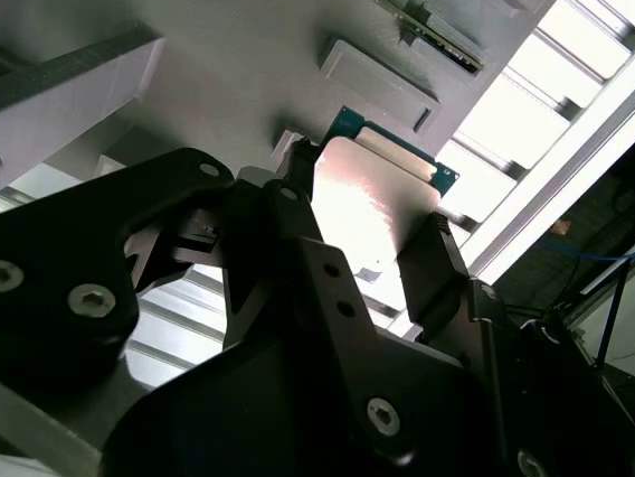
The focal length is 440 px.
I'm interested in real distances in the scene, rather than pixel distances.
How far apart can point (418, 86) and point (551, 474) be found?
0.177 metres

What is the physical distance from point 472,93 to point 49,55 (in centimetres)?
19.9

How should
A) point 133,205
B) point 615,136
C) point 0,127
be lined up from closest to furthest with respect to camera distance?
point 133,205, point 0,127, point 615,136

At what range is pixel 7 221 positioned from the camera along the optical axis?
7.1cm

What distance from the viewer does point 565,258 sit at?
1162 mm

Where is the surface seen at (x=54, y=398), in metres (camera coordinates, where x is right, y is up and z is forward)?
(-0.035, -0.021, 0.060)

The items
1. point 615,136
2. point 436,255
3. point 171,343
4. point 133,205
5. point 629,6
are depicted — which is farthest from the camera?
point 171,343

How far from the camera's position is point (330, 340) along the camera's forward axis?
7.1 cm

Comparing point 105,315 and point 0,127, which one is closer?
point 105,315

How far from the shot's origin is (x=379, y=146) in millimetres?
144

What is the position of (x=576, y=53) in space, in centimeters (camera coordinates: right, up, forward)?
(12.3, 8.8, 20.4)

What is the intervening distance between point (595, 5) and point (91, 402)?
0.790 feet

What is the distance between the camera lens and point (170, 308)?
0.298m

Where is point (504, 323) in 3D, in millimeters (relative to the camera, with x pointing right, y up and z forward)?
(47, -21, 111)

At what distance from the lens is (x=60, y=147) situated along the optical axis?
0.152m

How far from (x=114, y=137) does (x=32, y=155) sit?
9.7cm

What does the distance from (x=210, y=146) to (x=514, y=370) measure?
18.2 centimetres

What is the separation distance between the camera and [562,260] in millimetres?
1165

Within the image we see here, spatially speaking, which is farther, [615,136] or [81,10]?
[615,136]

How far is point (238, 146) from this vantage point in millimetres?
226

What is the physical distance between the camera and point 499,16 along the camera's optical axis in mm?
190

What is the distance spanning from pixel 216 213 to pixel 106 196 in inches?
1.04

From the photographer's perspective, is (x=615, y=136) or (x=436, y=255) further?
(x=615, y=136)
